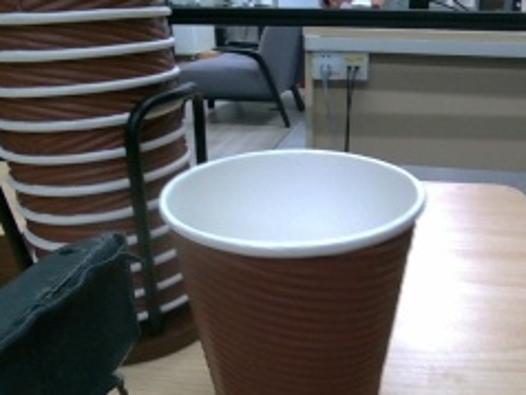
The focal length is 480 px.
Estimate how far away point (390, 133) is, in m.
1.53
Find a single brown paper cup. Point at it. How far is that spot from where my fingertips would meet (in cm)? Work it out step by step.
Where the fingertips would meet: pixel (368, 248), depth: about 11.2 cm
Single brown paper cup: pixel (295, 310), depth: about 13.7 cm
Forward = object depth - fingertip depth = 13.7 - 11.2 = 2.5 cm
Right of the fingertips: about -1.9 cm
Down from the fingertips: about 1.9 cm
Total distance = sqrt(forward^2 + right^2 + down^2) = sqrt(2.5^2 + (-1.9)^2 + 1.9^2) = 3.7 cm
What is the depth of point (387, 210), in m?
0.18
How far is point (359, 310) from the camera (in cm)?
14.5
